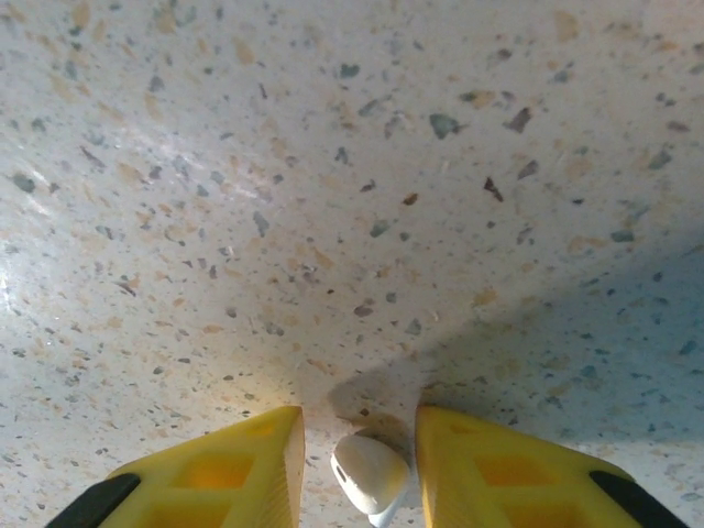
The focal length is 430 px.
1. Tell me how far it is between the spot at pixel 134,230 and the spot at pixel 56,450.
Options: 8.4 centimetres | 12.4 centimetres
8.4 centimetres
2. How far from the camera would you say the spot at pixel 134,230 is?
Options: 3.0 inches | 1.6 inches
3.0 inches
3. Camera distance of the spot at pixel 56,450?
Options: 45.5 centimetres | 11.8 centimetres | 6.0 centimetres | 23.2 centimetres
11.8 centimetres
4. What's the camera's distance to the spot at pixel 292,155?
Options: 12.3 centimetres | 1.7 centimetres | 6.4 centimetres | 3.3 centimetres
6.4 centimetres
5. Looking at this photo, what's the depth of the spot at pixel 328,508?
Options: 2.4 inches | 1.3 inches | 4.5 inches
4.5 inches
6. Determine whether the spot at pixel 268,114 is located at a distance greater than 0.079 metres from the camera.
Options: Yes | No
No
